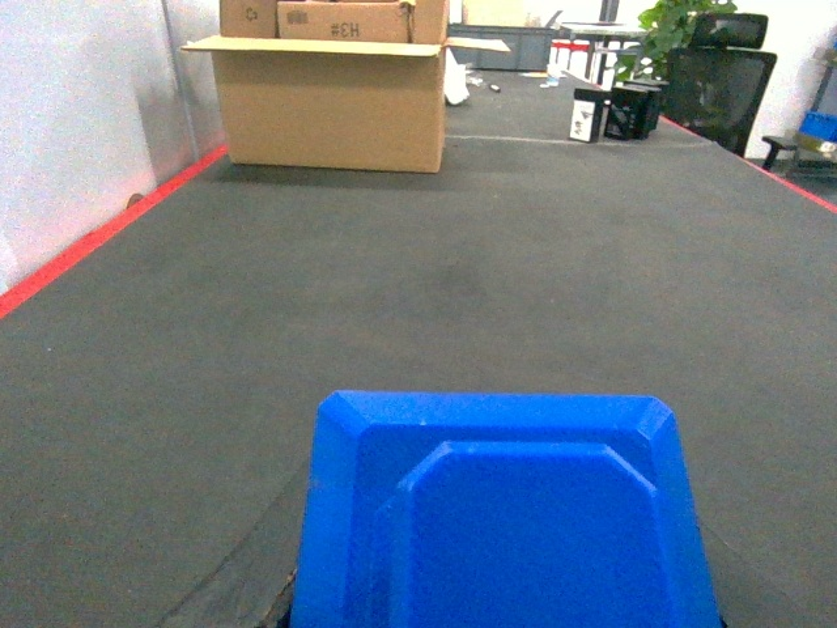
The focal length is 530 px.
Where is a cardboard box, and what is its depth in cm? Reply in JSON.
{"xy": [315, 26], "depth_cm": 102.8}
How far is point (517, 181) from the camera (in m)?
1.122
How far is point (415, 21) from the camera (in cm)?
100.7
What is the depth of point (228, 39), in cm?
100.9
